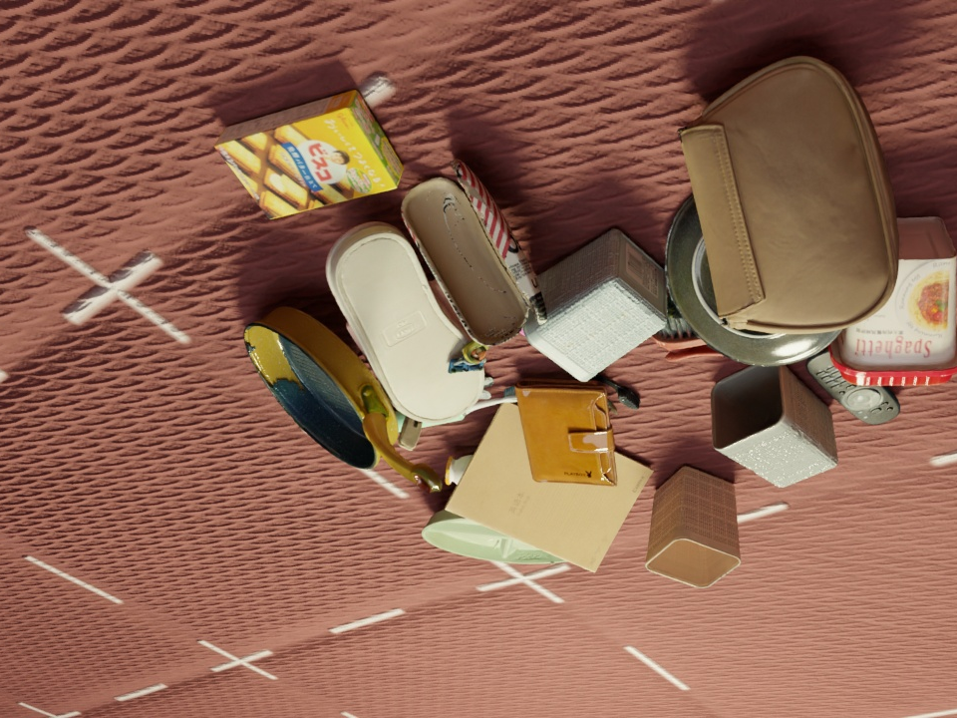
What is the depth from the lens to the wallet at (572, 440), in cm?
102.3
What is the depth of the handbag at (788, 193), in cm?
71.1
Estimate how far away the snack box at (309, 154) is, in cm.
80.8
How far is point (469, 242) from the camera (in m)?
0.775
